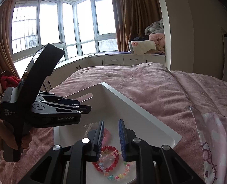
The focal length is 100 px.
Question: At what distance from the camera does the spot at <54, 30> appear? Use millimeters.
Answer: Roughly 1495 mm from the viewpoint.

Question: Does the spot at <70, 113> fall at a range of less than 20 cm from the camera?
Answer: Yes

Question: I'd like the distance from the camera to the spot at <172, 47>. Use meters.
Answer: Roughly 0.997 m from the viewpoint.

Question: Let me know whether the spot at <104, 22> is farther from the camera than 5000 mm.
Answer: No

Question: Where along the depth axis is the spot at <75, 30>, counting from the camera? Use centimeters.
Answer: I'd estimate 207.9 cm.

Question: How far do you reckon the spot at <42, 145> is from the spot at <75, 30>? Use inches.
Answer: About 108.9 in, straight-line.

